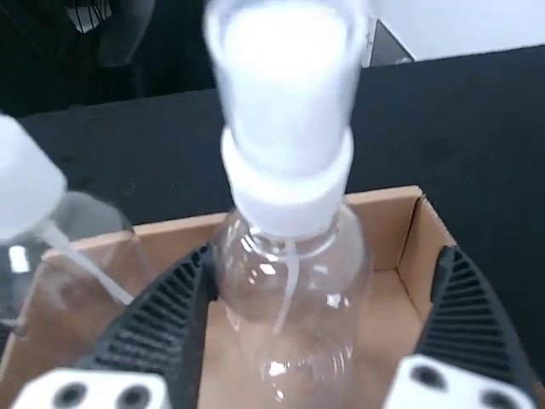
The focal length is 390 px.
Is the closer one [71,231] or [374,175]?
[71,231]

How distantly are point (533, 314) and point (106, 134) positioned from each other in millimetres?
279

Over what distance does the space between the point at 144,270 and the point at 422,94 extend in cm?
23.7

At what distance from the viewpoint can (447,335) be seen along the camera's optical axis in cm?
8.4

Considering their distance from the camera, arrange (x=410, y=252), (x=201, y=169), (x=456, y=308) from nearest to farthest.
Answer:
(x=456, y=308), (x=410, y=252), (x=201, y=169)

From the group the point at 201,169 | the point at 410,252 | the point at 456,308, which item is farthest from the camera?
the point at 201,169

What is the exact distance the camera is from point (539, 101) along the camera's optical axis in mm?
265

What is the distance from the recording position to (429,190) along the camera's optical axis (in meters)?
0.222

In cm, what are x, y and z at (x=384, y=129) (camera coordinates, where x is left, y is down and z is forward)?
(-7.9, -4.7, 26.1)

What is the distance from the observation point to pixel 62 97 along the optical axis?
1.902 ft

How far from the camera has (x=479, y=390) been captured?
0.069m

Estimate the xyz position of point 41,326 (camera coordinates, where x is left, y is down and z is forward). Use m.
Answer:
(0.065, 0.037, 0.111)

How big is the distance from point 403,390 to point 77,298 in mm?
89

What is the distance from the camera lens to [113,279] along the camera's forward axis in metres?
0.117

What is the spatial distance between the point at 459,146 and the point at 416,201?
109 millimetres

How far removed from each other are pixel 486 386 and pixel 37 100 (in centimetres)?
62.7

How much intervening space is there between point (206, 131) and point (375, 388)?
0.640 ft

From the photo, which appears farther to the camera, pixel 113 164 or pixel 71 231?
pixel 113 164

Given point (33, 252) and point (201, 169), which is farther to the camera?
point (201, 169)

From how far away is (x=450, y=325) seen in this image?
87 mm

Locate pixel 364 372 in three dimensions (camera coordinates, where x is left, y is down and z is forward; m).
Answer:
(-0.039, 0.071, 0.159)

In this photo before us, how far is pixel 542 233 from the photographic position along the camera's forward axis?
0.196 meters

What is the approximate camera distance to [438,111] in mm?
268
